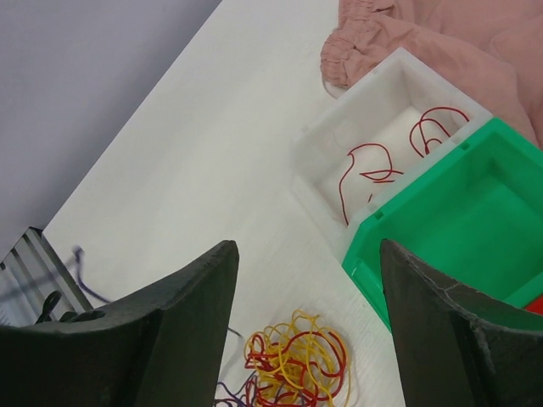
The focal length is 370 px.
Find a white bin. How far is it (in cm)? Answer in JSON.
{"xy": [373, 114], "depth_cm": 39.5}
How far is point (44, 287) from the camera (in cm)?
55.1
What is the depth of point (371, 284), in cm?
32.5
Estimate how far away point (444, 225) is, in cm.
35.4
